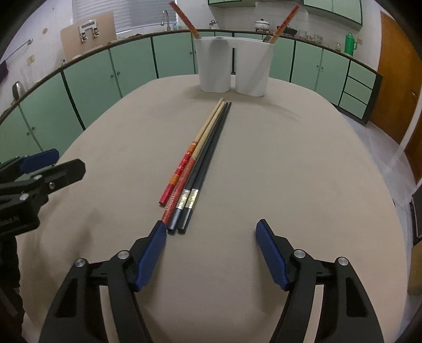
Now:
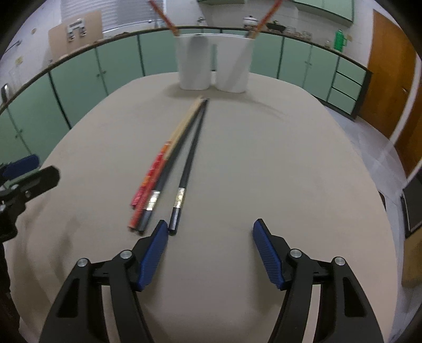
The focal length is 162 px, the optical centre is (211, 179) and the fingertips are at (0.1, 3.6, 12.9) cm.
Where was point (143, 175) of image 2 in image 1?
[170, 173]
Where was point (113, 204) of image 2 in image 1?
[135, 201]
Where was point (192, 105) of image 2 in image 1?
[215, 107]
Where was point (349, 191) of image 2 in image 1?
[362, 193]
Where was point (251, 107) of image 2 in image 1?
[270, 110]
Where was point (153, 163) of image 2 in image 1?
[181, 162]
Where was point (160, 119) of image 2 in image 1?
[183, 120]
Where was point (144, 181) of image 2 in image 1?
[173, 179]
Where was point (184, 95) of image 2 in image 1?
[205, 97]
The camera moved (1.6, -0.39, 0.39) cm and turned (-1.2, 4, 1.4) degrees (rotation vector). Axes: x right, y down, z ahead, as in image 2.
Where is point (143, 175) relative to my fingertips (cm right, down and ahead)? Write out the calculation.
In image 1: (170, 173)
Lens distortion: too large to triangulate
Depth ≈ 15.7 cm
Right of the camera ≈ -7.0 cm
Down from the camera ≈ -0.5 cm
Offset = (right, down, depth) − fingertips = (-7.0, -0.5, 15.7) − (0.1, 3.6, 12.9) = (-7.1, -4.1, 2.8) cm
Between the fingers? no
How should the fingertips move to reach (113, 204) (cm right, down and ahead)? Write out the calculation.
In image 1: (135, 201)
Lens distortion: too large to triangulate
Depth ≈ 13.5 cm
Right of the camera ≈ -9.5 cm
Down from the camera ≈ 2.3 cm
Offset = (right, down, depth) − fingertips = (-9.5, 2.3, 13.5) − (0.1, 3.6, 12.9) = (-9.6, -1.3, 0.6) cm
Between the fingers? no
